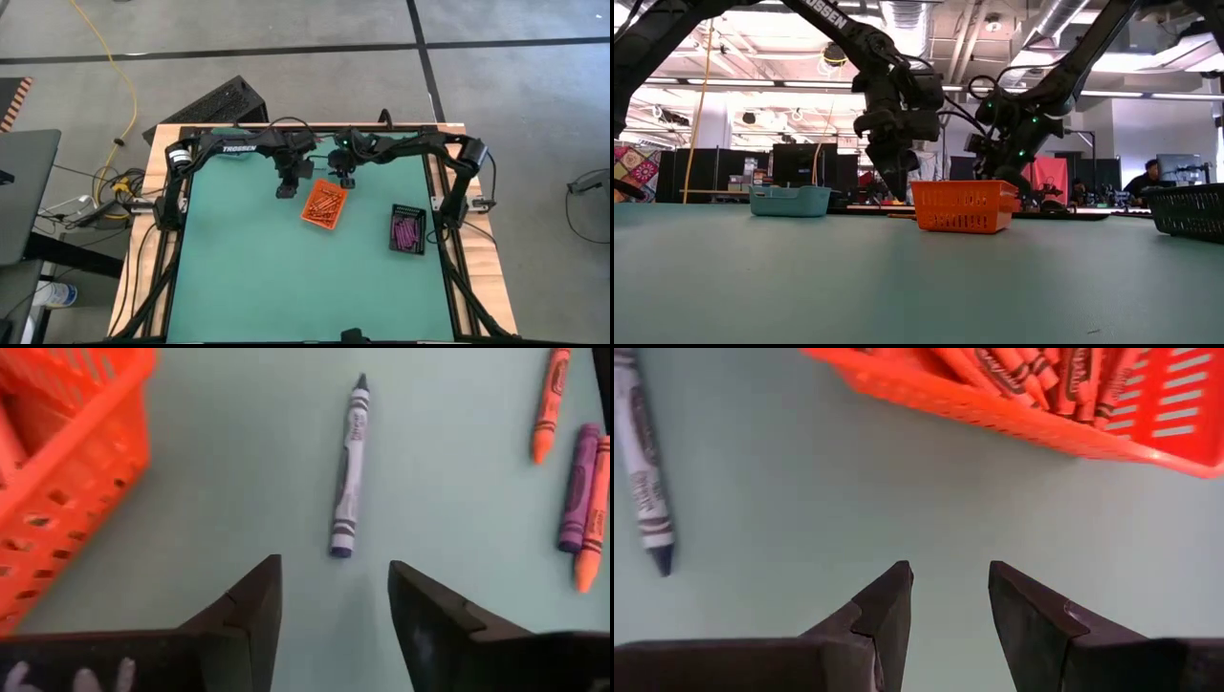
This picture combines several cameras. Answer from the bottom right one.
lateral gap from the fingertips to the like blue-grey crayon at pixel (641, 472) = 115 mm to the left
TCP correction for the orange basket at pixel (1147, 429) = 93 mm to the right / 48 mm up
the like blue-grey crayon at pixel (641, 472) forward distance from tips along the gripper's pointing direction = 17 mm
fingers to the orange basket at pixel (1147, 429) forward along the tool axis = 50 mm
